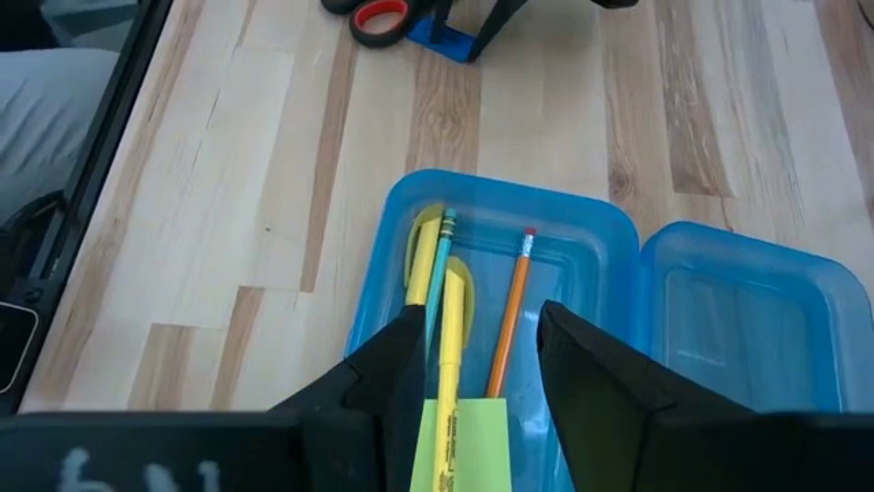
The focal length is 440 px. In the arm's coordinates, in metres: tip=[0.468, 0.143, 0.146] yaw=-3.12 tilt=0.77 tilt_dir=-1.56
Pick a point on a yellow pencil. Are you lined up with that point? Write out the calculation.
Yellow pencil: at (451, 328)
Where the gripper would land if it went straight down: (458, 386)
Gap right in the image ≈ -0.003 m
Gap up in the image ≈ 0.030 m
Image right, in the arm's axes = (cos(yaw), sin(yaw)) = (cos(-3.12), sin(-3.12)) = (-1.000, -0.022)
Image up, in the arm's axes = (-sin(yaw), cos(yaw)) = (0.022, -1.000)
Move = gap right × image right + gap up × image up = -0.003 × (-1.000, -0.022) + 0.030 × (0.022, -1.000) = (0.004, -0.030) m
Goal = tip + move = (0.468, 0.143) + (0.004, -0.030) = (0.472, 0.113) m
Distance to move = √(0.004² + (-0.030)²) = 0.030 m
Lined up (within 0.02 m)? 0.030 ≥ 0.02, so no
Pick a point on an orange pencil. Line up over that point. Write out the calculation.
Orange pencil: at (510, 315)
Where the gripper would land if it went straight down: (458, 386)
Gap right in the image ≈ 0.031 m
Gap up in the image ≈ 0.041 m
Image right, in the arm's axes = (cos(yaw), sin(yaw)) = (cos(-3.12), sin(-3.12)) = (-1.000, -0.022)
Image up, in the arm's axes = (-sin(yaw), cos(yaw)) = (0.022, -1.000)
Move = gap right × image right + gap up × image up = 0.031 × (-1.000, -0.022) + 0.041 × (0.022, -1.000) = (-0.030, -0.042) m
Goal = tip + move = (0.468, 0.143) + (-0.030, -0.042) = (0.438, 0.101) m
Distance to move = √((-0.030)² + (-0.042)²) = 0.052 m
Lined up already (within 0.02 m)? 0.052 ≥ 0.02, so no
